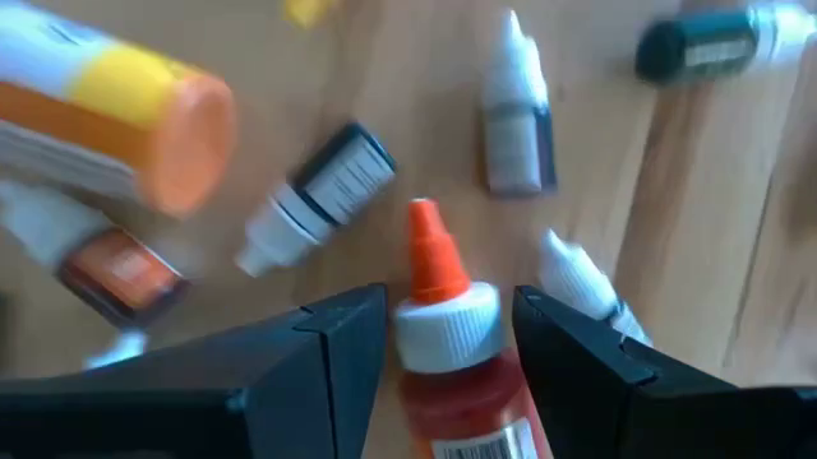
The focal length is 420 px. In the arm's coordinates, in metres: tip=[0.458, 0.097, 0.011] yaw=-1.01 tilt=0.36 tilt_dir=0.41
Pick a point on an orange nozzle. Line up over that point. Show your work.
Orange nozzle: pixel (441, 281)
Spot straight below the gripper: (455, 302)
Offset right in the image ≈ -0.005 m
Offset up in the image ≈ 0.007 m
Image right, in the arm's axes = (cos(yaw), sin(yaw)) = (cos(-1.01), sin(-1.01)) = (0.532, -0.847)
Image up, in the arm's axes = (-sin(yaw), cos(yaw)) = (0.847, 0.532)
Move = offset right × image right + offset up × image up = -0.005 × (0.532, -0.847) + 0.007 × (0.847, 0.532) = (0.003, 0.008) m
New position = tip + move = (0.458, 0.097) + (0.003, 0.008) = (0.461, 0.105) m
Distance to move = √(0.003² + 0.008²) = 0.009 m
Lined up before moving (within 0.02 m)? 0.009 < 0.02, so yes
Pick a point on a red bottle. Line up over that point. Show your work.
Red bottle: pixel (469, 408)
Spot straight below the gripper: (455, 302)
Offset right in the image ≈ 0.000 m
Offset up in the image ≈ -0.020 m
Image right, in the arm's axes = (cos(yaw), sin(yaw)) = (cos(-1.01), sin(-1.01)) = (0.532, -0.847)
Image up, in the arm's axes = (-sin(yaw), cos(yaw)) = (0.847, 0.532)
Move = offset right × image right + offset up × image up = 0.000 × (0.532, -0.847) + (-0.020) × (0.847, 0.532) = (-0.017, -0.011) m
New position = tip + move = (0.458, 0.097) + (-0.017, -0.011) = (0.441, 0.086) m
Distance to move = √((-0.017)² + (-0.011)²) = 0.02025 m
Lined up before moving (within 0.02 m)? 0.02025 ≥ 0.02, so no
